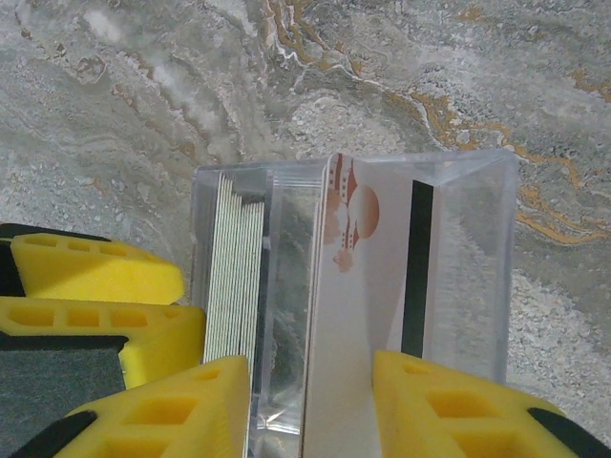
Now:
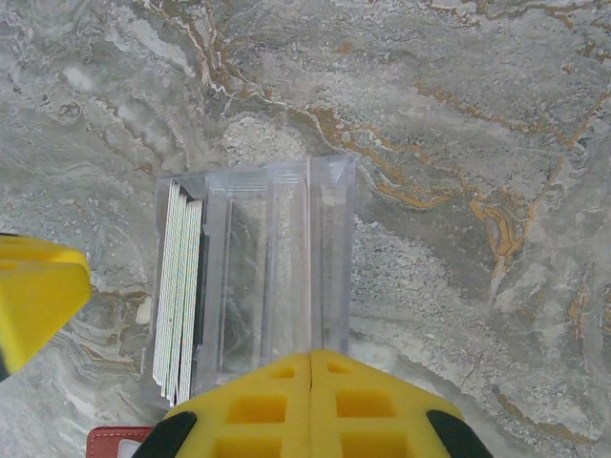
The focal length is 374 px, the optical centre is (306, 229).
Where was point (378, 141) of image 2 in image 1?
[509, 147]
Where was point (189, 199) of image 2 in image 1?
[245, 201]
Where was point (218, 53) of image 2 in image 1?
[290, 8]
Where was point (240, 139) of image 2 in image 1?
[314, 125]
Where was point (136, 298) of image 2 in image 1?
hidden
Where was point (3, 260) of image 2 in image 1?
moved
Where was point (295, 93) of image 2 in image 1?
[395, 72]
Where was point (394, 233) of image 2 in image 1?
[522, 272]
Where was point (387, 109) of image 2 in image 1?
[526, 104]
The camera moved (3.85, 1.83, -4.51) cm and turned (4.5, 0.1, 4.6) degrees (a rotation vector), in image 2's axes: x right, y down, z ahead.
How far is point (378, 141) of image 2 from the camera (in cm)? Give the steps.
In image 1: (509, 147)
Lens distortion: small
With the camera's turn undone = (509, 147) rotated by (-4.5, -0.1, -4.6) degrees = (499, 162)
Parallax in x = 499 − 378 = 121 px
Pixels from centre = 499 − 306 = 193 px
Depth = (focal length × move right − pixels from centre × move ahead) / parallax = (374 × 3.85 − 193 × (-4.51)) / 121 = (1439.9 − (-870.43)) / 121 = 2310.33 / 121 = 19.1 cm
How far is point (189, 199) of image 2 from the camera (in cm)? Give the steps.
In image 1: (245, 201)
Lens distortion: small
With the camera's turn undone = (245, 201) rotated by (-4.5, -0.1, -4.6) degrees = (244, 235)
Parallax in x = 244 − 189 = 55 px
Pixels from centre = 244 − 306 = -62 px
Depth = (focal length × move right − pixels from centre × move ahead) / parallax = (374 × 3.85 − (-62) × (-4.51)) / 55 = (1439.9 − 279.62) / 55 = 1160.28 / 55 = 21.1 cm
